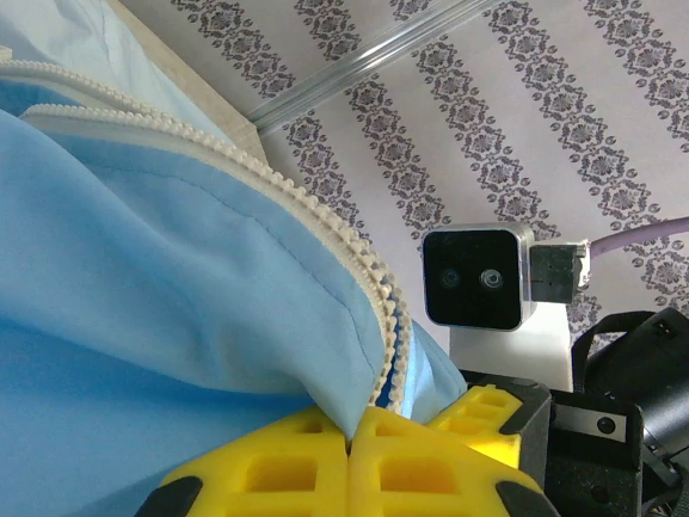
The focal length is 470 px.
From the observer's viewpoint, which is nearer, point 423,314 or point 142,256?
point 142,256

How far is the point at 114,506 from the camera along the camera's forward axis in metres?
0.076

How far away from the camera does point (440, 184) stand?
30.21 inches

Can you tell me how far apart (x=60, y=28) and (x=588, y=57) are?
28.06 inches

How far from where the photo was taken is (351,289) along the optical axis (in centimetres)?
9.0

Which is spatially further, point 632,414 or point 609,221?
point 609,221

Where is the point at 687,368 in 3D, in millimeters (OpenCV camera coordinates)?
(166, 53, 225)

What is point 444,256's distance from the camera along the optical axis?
20.0 centimetres

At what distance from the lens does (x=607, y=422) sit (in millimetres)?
178

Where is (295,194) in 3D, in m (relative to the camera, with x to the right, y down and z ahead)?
(-0.010, -0.013, 0.092)

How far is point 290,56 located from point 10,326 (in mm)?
788

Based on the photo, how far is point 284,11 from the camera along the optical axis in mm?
699

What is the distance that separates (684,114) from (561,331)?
0.658 m

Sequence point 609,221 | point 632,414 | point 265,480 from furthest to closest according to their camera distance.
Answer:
point 609,221 > point 632,414 > point 265,480

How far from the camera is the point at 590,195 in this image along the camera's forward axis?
2.256 feet

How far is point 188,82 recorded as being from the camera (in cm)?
64.2

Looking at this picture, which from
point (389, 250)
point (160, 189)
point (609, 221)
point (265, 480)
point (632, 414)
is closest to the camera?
point (265, 480)

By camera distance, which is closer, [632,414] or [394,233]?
[632,414]

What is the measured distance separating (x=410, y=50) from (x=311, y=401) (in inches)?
33.01

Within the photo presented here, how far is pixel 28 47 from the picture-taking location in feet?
0.893

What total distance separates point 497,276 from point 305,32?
0.683 m

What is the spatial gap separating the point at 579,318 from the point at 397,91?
47.4 cm

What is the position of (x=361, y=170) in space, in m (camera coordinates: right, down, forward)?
(0.029, -0.154, 0.817)
